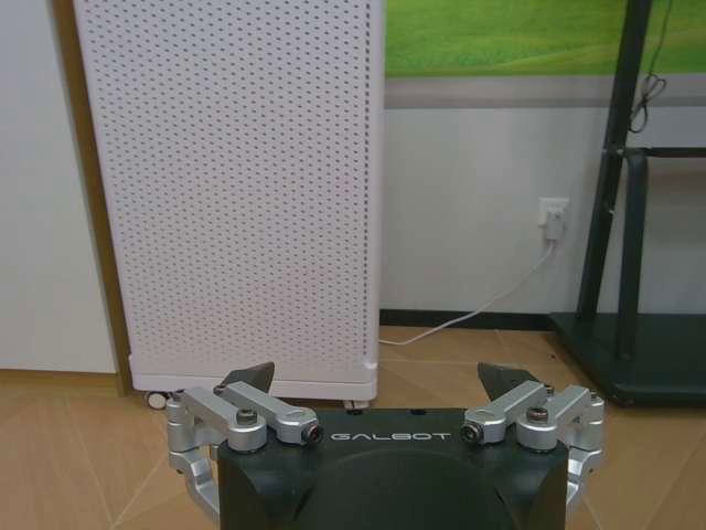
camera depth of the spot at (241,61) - 77.8 cm
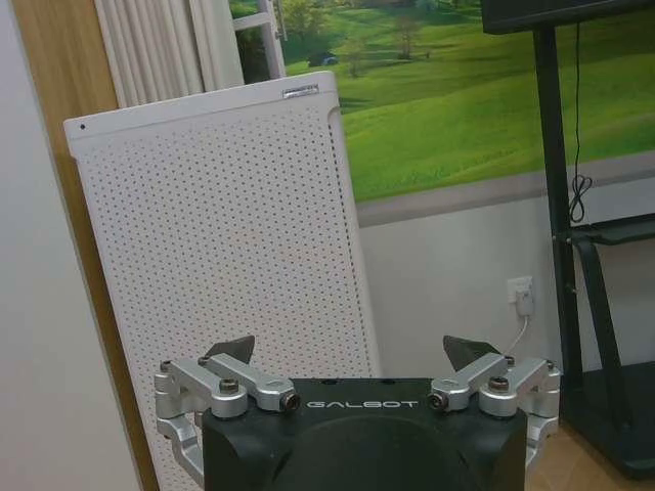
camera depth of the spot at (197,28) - 112.6 cm
